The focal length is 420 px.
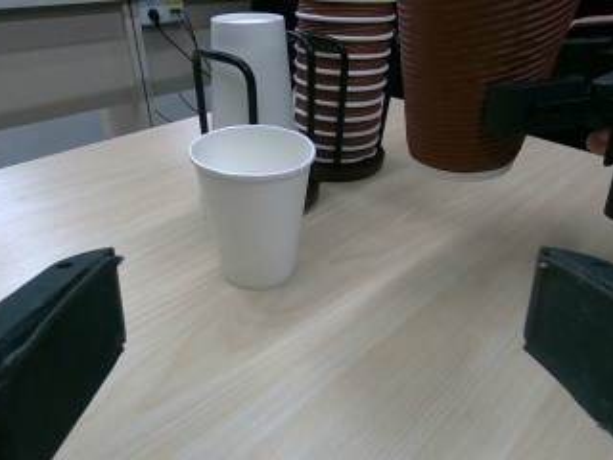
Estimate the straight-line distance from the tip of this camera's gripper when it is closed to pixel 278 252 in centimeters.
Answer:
15.1

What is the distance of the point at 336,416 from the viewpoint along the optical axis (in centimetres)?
20.5

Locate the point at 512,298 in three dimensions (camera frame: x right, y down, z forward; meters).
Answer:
(0.136, 0.045, 0.279)

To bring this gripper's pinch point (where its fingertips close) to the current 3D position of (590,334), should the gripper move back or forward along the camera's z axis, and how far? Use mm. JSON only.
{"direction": "back", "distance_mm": 39}

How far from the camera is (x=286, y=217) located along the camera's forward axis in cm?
24.8

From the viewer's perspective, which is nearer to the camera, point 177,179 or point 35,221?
point 35,221

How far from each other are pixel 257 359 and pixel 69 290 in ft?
0.569

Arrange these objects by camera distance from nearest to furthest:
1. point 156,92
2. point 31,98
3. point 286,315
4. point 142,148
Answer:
point 286,315 → point 142,148 → point 31,98 → point 156,92

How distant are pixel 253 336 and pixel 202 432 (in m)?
0.063

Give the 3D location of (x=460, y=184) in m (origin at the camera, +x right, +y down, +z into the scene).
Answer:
(0.148, -0.043, 0.406)

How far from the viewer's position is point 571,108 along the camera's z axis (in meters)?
0.195

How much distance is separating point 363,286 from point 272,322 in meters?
0.068

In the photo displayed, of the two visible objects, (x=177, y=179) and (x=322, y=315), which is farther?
(x=177, y=179)

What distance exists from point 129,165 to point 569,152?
0.483 meters

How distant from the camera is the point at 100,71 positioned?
1.440 m

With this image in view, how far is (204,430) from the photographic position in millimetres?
196

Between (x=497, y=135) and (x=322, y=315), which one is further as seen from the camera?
(x=322, y=315)

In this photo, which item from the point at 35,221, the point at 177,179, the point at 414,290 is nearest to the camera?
the point at 414,290

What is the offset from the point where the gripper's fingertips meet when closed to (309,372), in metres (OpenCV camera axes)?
(-0.004, 0.070, 0.112)

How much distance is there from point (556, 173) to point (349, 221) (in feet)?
0.784

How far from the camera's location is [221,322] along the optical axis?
0.253 meters

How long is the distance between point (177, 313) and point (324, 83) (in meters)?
0.233

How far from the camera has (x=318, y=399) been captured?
0.213 m

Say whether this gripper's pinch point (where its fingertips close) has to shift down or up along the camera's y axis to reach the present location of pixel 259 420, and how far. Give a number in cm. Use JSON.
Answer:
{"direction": "down", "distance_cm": 8.6}

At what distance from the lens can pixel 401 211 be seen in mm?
365

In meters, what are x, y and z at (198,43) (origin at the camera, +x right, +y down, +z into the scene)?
(-0.428, -0.738, 1.624)

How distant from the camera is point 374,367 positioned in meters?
0.230
